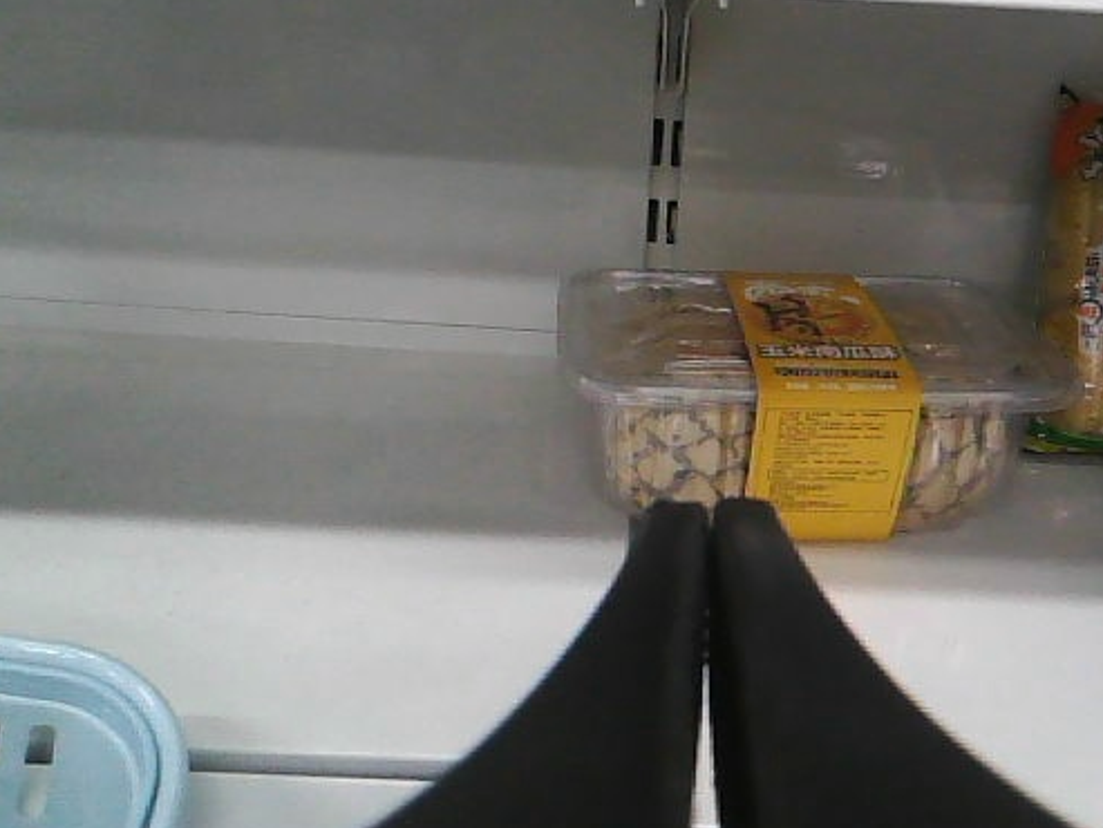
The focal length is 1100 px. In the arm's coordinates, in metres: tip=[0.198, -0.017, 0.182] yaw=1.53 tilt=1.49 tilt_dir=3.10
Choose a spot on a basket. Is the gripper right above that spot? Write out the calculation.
Basket: at (90, 753)
Where the gripper would land: below the image
Error right in the image ≈ -0.169 m
Error up in the image ≈ 0.152 m
Image right, in the arm's axes = (cos(yaw), sin(yaw)) = (cos(1.53), sin(1.53)) = (0.041, 0.999)
Image up, in the arm's axes = (-sin(yaw), cos(yaw)) = (-0.999, 0.041)
Move = error right × image right + error up × image up = -0.169 × (0.041, 0.999) + 0.152 × (-0.999, 0.041) = (-0.159, -0.163) m
Goal = tip + move = (0.198, -0.017) + (-0.159, -0.163) = (0.039, -0.180) m
Length of the move = √((-0.159)² + (-0.163)²) = 0.228 m
Lined up (within 0.02 m)? 0.228 ≥ 0.02, so no
